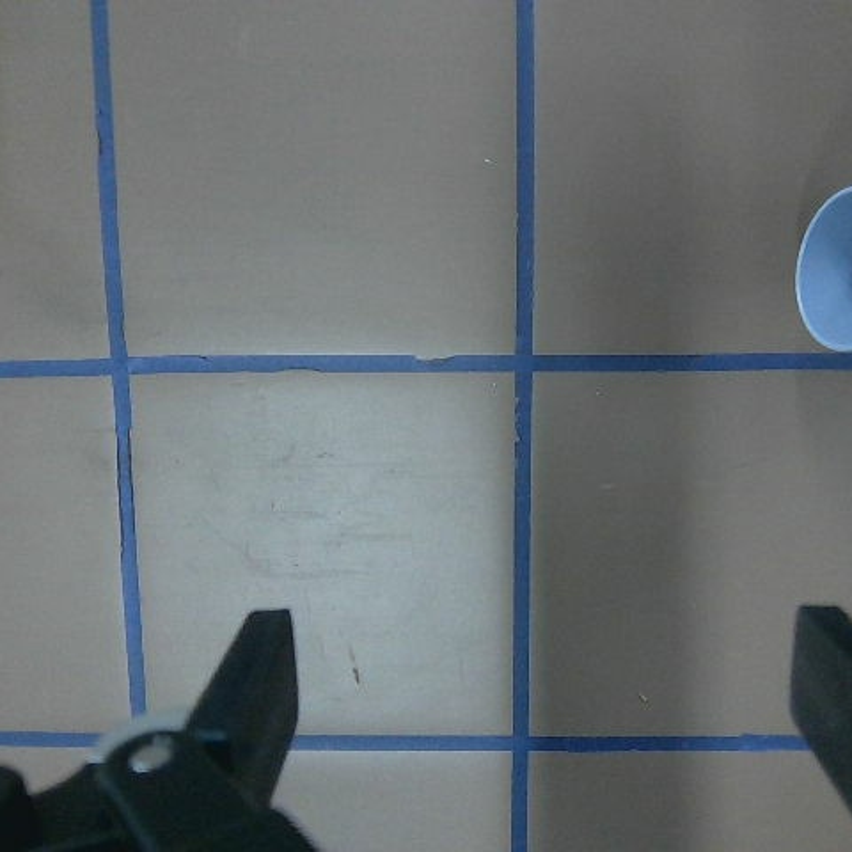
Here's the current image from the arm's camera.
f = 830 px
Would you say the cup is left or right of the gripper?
Relative to my fingers, the cup is on my right.

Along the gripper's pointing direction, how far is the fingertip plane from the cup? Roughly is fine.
The fingertips would draw level with the cup after a forward move of 29 centimetres.

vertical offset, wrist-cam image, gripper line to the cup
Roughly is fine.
Viewed through the wrist-mounted camera, the cup is displaced vertically from the gripper's boresight by 7 centimetres up.

